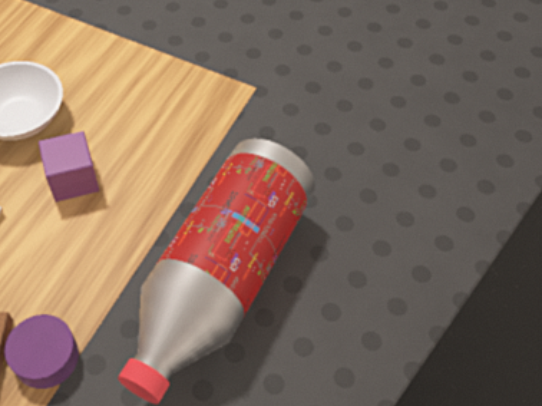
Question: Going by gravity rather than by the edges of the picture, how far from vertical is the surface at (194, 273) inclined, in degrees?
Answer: 89

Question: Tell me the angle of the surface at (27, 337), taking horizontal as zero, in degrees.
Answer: 0

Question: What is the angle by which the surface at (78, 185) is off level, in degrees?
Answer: 90

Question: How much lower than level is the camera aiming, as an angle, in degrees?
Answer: 57

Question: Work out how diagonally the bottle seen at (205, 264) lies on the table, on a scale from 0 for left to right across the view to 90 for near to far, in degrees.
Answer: 64

